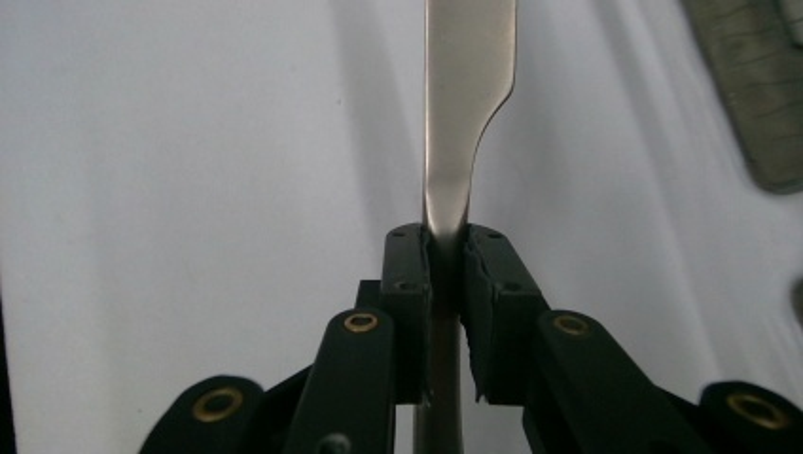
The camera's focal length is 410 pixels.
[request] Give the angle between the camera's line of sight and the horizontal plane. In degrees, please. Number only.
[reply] 80
